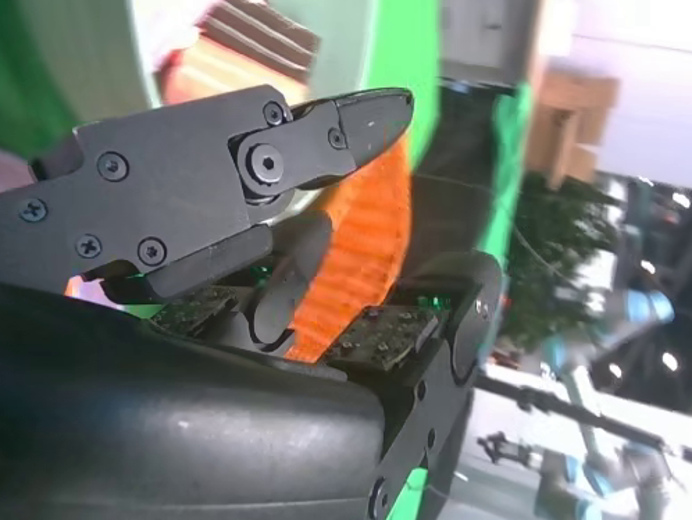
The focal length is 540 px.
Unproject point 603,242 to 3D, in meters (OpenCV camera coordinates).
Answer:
(2.046, -0.139, 4.129)

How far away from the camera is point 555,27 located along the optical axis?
80.15 inches

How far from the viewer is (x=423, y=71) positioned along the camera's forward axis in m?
0.734

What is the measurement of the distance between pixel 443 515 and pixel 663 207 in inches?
175.33

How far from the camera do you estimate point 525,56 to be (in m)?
2.092

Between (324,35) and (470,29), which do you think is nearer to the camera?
(324,35)

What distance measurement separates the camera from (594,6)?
82.59 inches

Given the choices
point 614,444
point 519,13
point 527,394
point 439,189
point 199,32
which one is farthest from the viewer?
point 519,13

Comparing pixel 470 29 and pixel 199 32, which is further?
pixel 470 29

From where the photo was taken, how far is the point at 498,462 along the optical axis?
4.561ft

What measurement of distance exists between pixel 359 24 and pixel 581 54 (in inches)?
90.29

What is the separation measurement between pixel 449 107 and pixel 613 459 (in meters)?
1.077

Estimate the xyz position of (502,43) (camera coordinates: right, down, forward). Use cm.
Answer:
(61.4, -84.8, 208.8)

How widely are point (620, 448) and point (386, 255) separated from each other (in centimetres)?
132.4

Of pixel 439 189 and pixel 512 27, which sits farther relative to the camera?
pixel 512 27

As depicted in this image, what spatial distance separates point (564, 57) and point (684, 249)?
3.509 meters

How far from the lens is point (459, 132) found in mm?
1213

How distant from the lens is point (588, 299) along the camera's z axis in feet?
3.955

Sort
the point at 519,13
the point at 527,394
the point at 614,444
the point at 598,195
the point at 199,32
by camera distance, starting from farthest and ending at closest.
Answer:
1. the point at 598,195
2. the point at 519,13
3. the point at 614,444
4. the point at 527,394
5. the point at 199,32

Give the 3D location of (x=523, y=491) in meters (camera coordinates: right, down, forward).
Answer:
(0.497, 0.650, 1.455)

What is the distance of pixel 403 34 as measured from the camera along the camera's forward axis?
2.064 ft

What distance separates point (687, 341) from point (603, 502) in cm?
415.7

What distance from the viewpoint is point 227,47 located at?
28.5 cm
